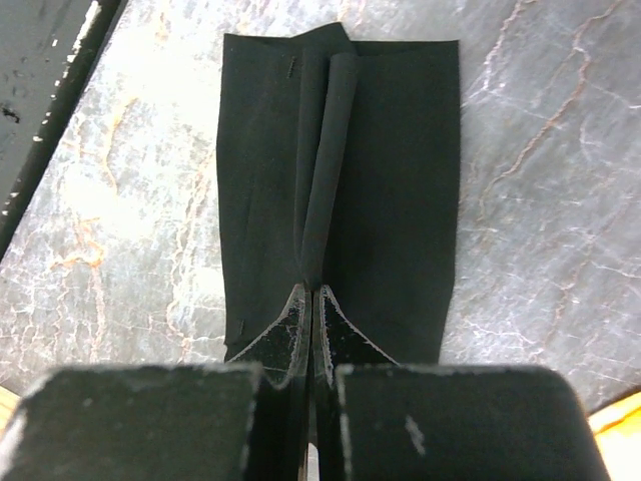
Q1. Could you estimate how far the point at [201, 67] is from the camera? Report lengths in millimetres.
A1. 157 millimetres, roughly.

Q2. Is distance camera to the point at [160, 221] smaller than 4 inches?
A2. no

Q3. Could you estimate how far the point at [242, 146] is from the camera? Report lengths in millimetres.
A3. The camera is 166 millimetres from the point at [242, 146].

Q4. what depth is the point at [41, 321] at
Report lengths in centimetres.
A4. Looks like 21.1 centimetres.

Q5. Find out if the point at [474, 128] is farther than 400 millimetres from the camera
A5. no

